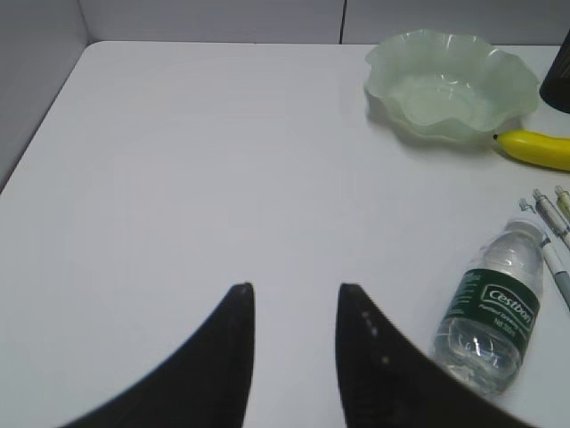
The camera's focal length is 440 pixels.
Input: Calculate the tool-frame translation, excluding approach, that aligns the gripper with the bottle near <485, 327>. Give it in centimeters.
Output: right 14.4 and down 12.8
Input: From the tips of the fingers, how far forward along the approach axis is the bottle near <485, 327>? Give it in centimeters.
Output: 17.1
